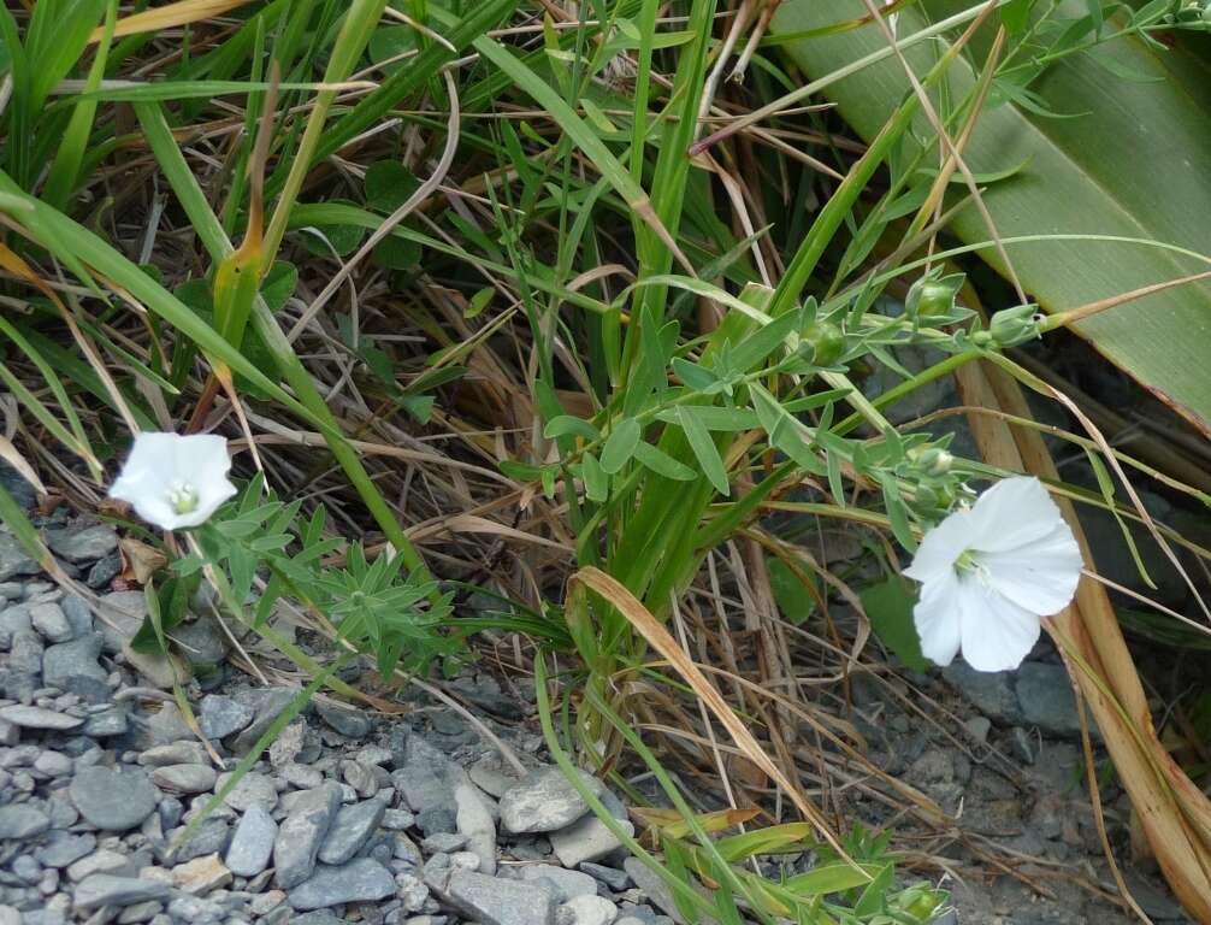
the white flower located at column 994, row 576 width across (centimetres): 2.6
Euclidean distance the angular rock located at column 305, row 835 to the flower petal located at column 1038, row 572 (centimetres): 10.4
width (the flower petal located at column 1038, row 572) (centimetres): 1.2
